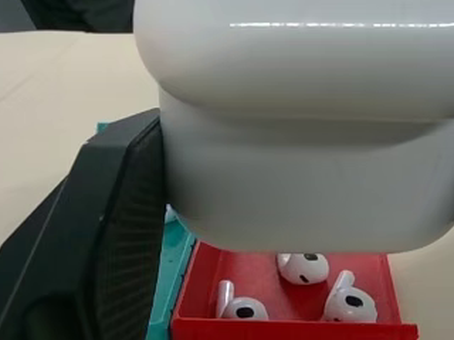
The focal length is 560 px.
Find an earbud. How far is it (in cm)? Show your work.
Location: (298, 268)
Endpoints: (278, 269), (328, 269)
Size in the image = 328 - 278 = 50 px
True size ≈ 2.1 cm
Depth = focal length · true size / size in the image = 560 · 2.1 / 50 = 23.5 cm
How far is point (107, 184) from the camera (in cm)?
7.1
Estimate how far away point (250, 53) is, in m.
0.07
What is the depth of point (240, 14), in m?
0.07
